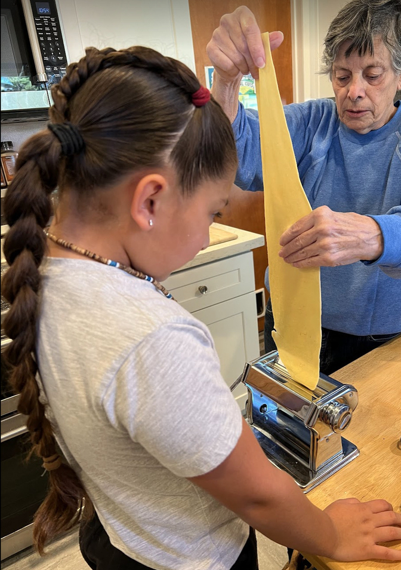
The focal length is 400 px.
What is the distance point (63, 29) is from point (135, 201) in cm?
66

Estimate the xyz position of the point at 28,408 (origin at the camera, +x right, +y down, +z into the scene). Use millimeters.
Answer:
(-199, 143, 460)

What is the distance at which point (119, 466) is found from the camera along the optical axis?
0.44 metres

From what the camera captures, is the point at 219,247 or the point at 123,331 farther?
the point at 219,247

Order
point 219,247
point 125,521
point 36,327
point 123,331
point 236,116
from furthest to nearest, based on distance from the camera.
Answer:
point 219,247
point 236,116
point 125,521
point 36,327
point 123,331

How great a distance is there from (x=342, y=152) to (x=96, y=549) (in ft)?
3.05

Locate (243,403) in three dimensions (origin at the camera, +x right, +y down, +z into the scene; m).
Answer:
(0.20, 0.55, 1.86)

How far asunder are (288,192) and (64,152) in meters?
0.34

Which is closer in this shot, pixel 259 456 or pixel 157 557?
pixel 259 456

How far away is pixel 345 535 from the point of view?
0.51 metres

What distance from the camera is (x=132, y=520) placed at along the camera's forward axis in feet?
1.64

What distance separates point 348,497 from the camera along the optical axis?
58cm

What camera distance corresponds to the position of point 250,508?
42cm

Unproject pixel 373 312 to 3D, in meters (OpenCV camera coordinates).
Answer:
(0.41, 0.07, 0.95)

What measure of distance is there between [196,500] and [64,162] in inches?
16.8

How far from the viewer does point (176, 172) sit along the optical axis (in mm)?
422

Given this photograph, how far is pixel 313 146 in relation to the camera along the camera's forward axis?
3.13 feet

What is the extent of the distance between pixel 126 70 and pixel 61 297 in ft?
0.78

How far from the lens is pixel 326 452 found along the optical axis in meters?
0.61

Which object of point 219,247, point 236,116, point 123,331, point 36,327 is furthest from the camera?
point 219,247

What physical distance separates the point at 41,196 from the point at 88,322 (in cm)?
15

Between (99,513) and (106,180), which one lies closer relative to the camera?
(106,180)

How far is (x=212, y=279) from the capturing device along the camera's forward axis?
155 cm
